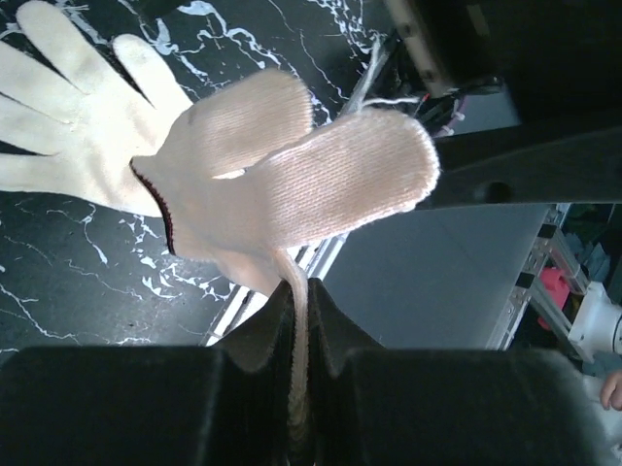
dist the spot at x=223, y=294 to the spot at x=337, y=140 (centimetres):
30.4
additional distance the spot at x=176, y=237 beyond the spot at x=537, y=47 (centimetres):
8.5
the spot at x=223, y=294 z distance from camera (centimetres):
38.3
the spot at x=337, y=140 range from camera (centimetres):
10.5
